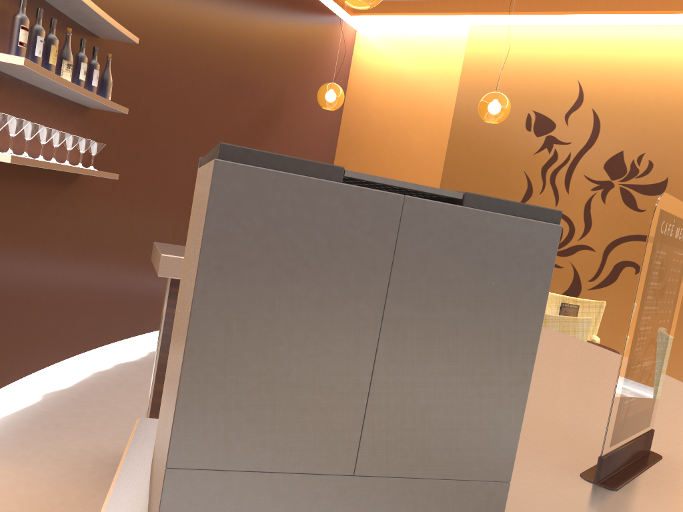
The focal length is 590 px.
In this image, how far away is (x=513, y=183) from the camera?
674cm

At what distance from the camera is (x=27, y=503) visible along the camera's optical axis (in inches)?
96.9

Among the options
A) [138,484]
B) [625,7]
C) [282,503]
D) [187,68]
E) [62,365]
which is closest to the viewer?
[282,503]

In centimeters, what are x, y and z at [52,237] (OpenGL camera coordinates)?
(-177, 11, -362)

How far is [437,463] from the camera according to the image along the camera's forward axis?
455 mm

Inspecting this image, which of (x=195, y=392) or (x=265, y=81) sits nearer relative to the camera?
(x=195, y=392)

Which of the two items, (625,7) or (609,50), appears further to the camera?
(609,50)

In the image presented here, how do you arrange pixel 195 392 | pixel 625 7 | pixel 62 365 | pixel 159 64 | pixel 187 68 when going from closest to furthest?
pixel 195 392
pixel 62 365
pixel 159 64
pixel 187 68
pixel 625 7

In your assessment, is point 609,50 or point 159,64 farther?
point 609,50

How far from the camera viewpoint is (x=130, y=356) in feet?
15.5

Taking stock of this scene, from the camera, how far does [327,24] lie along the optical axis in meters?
7.11

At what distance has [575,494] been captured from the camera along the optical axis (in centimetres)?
77

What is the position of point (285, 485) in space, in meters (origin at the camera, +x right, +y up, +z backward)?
(-0.04, -0.16, -0.42)

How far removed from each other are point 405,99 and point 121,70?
410 cm

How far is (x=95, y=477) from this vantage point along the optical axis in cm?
276

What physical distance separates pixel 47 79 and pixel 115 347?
264cm

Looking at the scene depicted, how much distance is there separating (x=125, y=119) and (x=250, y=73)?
6.53 ft

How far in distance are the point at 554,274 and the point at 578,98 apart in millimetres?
1931

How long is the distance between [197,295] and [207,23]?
5.25 metres

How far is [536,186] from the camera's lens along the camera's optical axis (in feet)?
21.7

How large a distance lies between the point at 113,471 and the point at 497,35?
6123 mm

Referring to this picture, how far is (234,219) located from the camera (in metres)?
0.39

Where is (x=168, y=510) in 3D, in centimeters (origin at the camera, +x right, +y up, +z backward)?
(-12, -17, -40)
